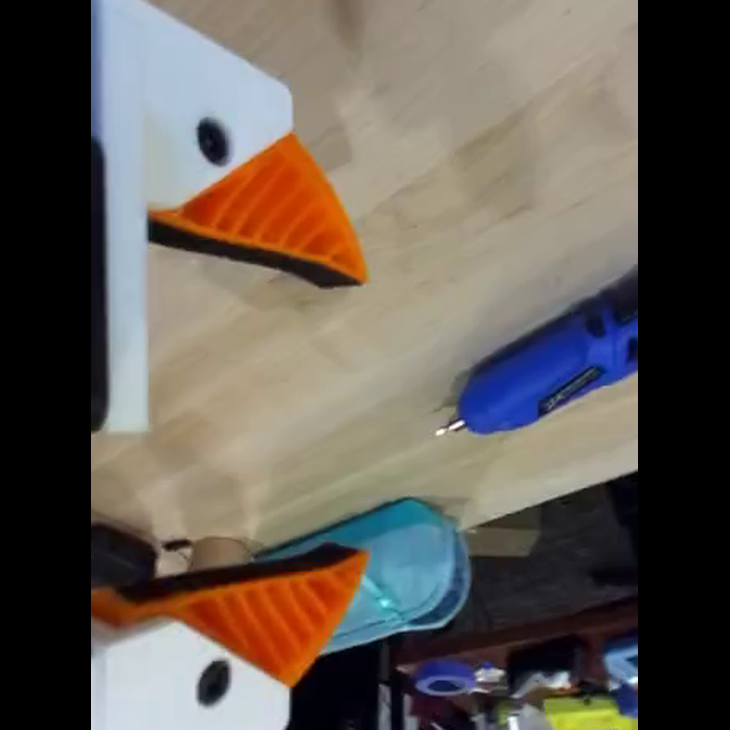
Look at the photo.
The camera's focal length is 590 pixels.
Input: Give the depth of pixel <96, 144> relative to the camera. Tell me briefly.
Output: About 3.7 in.
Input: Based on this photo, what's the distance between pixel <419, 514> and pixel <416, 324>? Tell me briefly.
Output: ~4.5 in
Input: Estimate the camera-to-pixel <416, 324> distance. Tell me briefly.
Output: The depth is 7.7 in.
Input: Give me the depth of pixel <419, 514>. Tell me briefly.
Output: Maybe 10.8 in.
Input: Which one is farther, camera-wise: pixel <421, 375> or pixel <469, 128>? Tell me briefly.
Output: I'd go with pixel <421, 375>.
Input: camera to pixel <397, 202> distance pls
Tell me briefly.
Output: Somewhere near 6.7 in.
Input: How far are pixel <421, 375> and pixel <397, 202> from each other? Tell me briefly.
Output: Around 2.6 in, point to point.
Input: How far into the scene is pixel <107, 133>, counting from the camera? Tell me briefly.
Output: Somewhere near 3.7 in.
